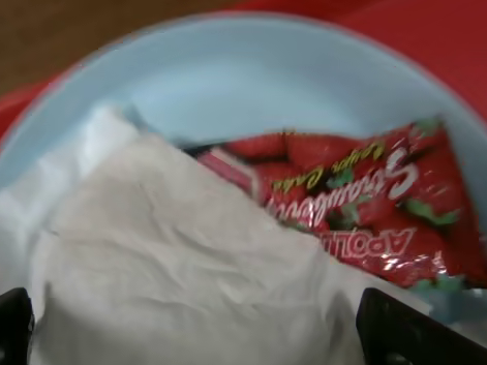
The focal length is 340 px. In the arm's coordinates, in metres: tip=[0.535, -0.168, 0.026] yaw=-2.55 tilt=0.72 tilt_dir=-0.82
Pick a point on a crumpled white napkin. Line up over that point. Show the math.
Crumpled white napkin: pixel (176, 257)
Where the gripper would land: (194, 305)
Error right in the image: about -0.005 m
Error up in the image: about 0.013 m
Image right, in the arm's axes = (cos(yaw), sin(yaw)) = (cos(-2.55), sin(-2.55)) = (-0.830, -0.558)
Image up, in the arm's axes = (-sin(yaw), cos(yaw)) = (0.558, -0.830)
Move = error right * image right + error up * image up = -0.005 * (-0.830, -0.558) + 0.013 * (0.558, -0.830) = (0.011, -0.008) m
Goal = tip + move = (0.535, -0.168) + (0.011, -0.008) = (0.546, -0.176) m
Distance to move = sqrt(0.011^2 + (-0.008)^2) = 0.014 m
Lined up before moving (within 0.02 m)? 0.014 < 0.02, so yes
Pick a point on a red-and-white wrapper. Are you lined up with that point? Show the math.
Red-and-white wrapper: pixel (363, 216)
Where the gripper would land: (194, 305)
Error right in the image: about 0.052 m
Error up in the image: about 0.027 m
Image right, in the arm's axes = (cos(yaw), sin(yaw)) = (cos(-2.55), sin(-2.55)) = (-0.830, -0.558)
Image up, in the arm's axes = (-sin(yaw), cos(yaw)) = (0.558, -0.830)
Move = error right * image right + error up * image up = 0.052 * (-0.830, -0.558) + 0.027 * (0.558, -0.830) = (-0.028, -0.051) m
Goal = tip + move = (0.535, -0.168) + (-0.028, -0.051) = (0.507, -0.219) m
Distance to move = sqrt((-0.028)^2 + (-0.051)^2) = 0.058 m
Lined up (within 0.02 m)? 0.058 >= 0.02, so no
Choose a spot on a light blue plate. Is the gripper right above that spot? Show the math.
Light blue plate: pixel (281, 84)
Where the gripper would land: (194, 305)
Error right in the image: about 0.031 m
Error up in the image: about 0.079 m
Image right, in the arm's axes = (cos(yaw), sin(yaw)) = (cos(-2.55), sin(-2.55)) = (-0.830, -0.558)
Image up, in the arm's axes = (-sin(yaw), cos(yaw)) = (0.558, -0.830)
Move = error right * image right + error up * image up = 0.031 * (-0.830, -0.558) + 0.079 * (0.558, -0.830) = (0.018, -0.083) m
Goal = tip + move = (0.535, -0.168) + (0.018, -0.083) = (0.553, -0.251) m
Distance to move = sqrt(0.018^2 + (-0.083)^2) = 0.085 m
Lined up (within 0.02 m)? 0.085 >= 0.02, so no
